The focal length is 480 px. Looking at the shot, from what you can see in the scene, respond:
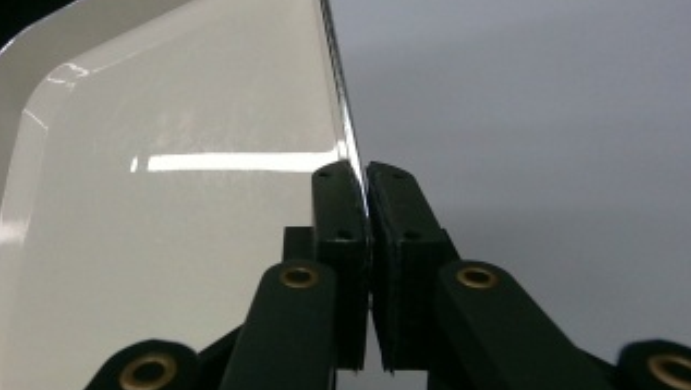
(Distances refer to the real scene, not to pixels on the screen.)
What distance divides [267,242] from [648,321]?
136 mm

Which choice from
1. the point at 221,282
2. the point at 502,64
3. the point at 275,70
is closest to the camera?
the point at 221,282

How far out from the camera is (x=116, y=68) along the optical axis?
231mm

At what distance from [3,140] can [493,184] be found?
0.814 feet

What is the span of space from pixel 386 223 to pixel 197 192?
0.381 ft

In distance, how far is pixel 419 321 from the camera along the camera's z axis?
80 millimetres

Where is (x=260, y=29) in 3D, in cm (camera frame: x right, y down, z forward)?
(-3.6, -7.0, 19.4)

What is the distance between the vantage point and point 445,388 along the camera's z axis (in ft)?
0.246

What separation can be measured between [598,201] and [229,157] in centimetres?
15.3

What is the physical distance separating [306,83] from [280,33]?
31 mm

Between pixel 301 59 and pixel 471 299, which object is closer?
pixel 471 299

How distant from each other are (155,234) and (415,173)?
0.429 ft

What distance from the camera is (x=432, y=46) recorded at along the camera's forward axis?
0.300 m

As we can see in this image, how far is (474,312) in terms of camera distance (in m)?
0.064

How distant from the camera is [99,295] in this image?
182 millimetres

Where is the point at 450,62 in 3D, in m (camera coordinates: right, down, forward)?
(0.063, -0.080, 0.286)

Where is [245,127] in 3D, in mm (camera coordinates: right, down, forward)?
(-39, -26, 180)

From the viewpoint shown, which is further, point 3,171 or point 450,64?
point 450,64

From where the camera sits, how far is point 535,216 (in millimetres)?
211

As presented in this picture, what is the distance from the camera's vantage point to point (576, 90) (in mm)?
241

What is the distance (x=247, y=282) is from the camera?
6.02 inches

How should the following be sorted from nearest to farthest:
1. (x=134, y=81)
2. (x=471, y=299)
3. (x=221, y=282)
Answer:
(x=471, y=299)
(x=221, y=282)
(x=134, y=81)

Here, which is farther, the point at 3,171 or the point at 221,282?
the point at 3,171
